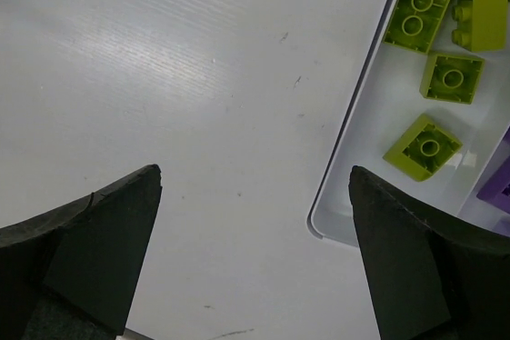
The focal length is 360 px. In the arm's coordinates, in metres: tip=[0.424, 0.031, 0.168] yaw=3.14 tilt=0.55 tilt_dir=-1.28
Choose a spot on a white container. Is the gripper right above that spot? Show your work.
White container: at (362, 131)
Going straight down, the gripper lands at: (295, 87)
Error right in the image ≈ 0.056 m
Error up in the image ≈ -0.034 m
Image right, in the arm's axes = (cos(yaw), sin(yaw)) = (cos(3.14), sin(3.14)) = (-1.000, 0.002)
Image up, in the arm's axes = (-sin(yaw), cos(yaw)) = (-0.002, -1.000)
Move = error right * image right + error up * image up = 0.056 * (-1.000, 0.002) + (-0.034) * (-0.002, -1.000) = (-0.056, 0.034) m
Target = tip + move = (0.424, 0.031) + (-0.056, 0.034) = (0.368, 0.065) m
Distance to move = sqrt((-0.056)^2 + 0.034^2) = 0.066 m
Lined up (within 0.02 m)? 0.066 >= 0.02, so no
